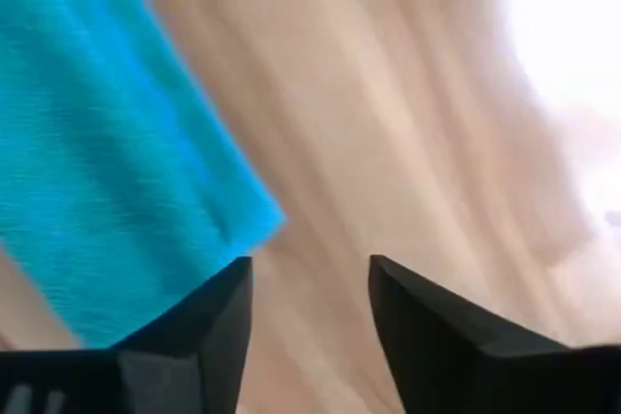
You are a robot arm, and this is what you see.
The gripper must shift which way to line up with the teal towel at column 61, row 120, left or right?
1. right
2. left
2
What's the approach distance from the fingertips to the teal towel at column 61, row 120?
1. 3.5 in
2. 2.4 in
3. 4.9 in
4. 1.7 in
4
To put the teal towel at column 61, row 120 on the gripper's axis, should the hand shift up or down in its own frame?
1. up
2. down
1
